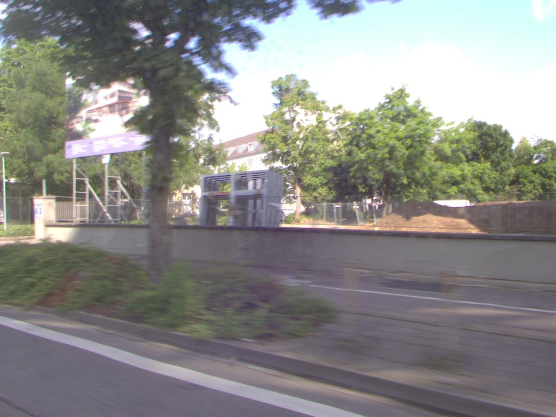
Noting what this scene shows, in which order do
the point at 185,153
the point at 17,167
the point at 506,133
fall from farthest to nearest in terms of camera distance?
the point at 506,133, the point at 185,153, the point at 17,167

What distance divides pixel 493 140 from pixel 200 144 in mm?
48664

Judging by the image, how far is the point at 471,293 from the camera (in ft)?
24.2

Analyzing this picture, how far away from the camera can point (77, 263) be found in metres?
8.24

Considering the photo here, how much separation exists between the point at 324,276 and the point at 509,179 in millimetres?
65790

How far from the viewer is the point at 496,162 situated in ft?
205

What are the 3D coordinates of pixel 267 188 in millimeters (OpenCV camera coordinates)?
(-316, -594, 13007)

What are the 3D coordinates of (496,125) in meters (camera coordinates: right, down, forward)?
(34.00, -12.48, 63.69)

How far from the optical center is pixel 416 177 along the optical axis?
128 feet

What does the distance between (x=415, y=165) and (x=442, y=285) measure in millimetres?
27871

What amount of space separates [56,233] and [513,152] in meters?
81.8

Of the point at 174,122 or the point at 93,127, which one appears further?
the point at 93,127

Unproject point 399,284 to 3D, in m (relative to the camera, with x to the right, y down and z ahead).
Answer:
(2.43, 1.46, 8.23)

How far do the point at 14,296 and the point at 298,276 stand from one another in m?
5.50

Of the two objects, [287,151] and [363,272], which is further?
[287,151]

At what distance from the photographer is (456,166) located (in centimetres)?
6231

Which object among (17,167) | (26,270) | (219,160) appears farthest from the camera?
(219,160)

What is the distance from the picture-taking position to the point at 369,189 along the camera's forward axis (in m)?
50.1

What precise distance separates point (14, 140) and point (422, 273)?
31439 mm

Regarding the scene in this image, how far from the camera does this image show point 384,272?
8807 millimetres

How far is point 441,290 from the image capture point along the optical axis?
758cm

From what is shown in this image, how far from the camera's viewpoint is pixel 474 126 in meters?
65.8

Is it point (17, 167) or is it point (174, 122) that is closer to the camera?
point (174, 122)
